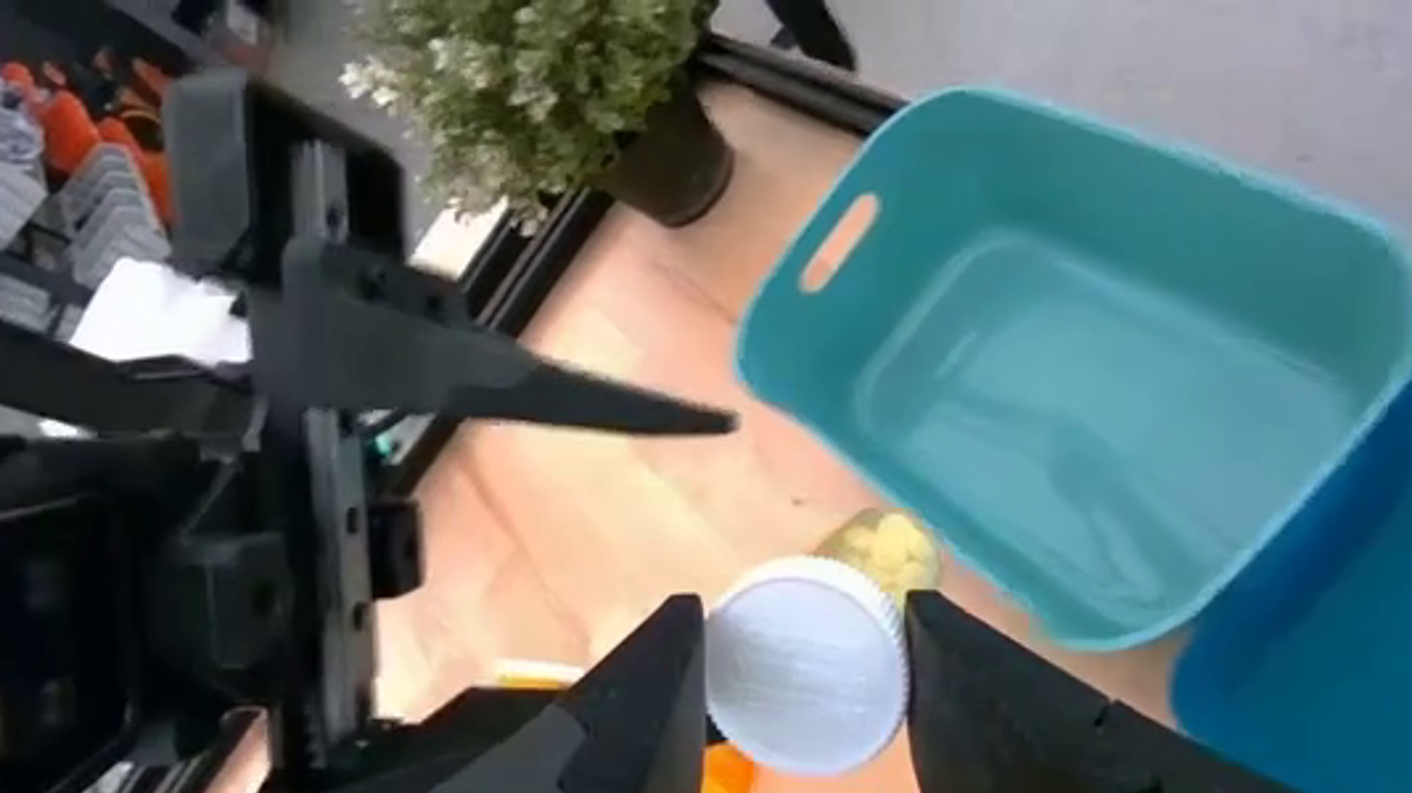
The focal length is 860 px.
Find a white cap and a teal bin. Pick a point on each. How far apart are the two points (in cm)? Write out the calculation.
White cap: at (807, 678), depth ≈ 10.1 cm
Teal bin: at (1096, 334), depth ≈ 34.0 cm
Offset across the image ≈ 16.4 cm
Depth offset = 34.0 - 10.1 = 23.9 cm
Distance = √(offset across the image² + depth offset²) = √(16.4² + 23.9²) = 29.0 cm
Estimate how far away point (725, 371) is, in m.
0.458
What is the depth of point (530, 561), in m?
0.502
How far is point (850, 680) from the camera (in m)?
0.100
